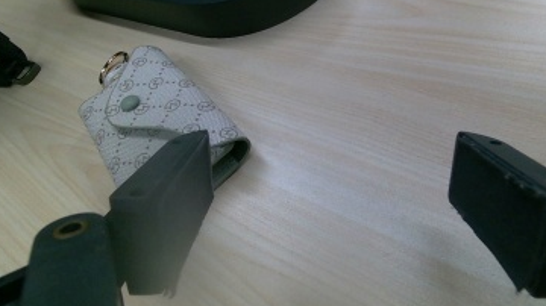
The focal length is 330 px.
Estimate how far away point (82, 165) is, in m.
0.198
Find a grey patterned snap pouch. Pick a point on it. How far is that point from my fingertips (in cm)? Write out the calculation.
Where the fingertips would meet: at (327, 147), depth ≈ 11.2 cm
Grey patterned snap pouch: at (150, 106), depth ≈ 17.2 cm
Ahead = object depth − fingertip depth = 17.2 − 11.2 = 6.0 cm
Right of the fingertips ≈ -8.8 cm
Down from the fingertips ≈ -1.8 cm
Distance = √(ahead² + right² + down²) = √(6.0² + (-8.8)² + (-1.8)²) = 10.8 cm
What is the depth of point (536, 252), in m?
0.065
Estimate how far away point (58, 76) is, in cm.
25.6
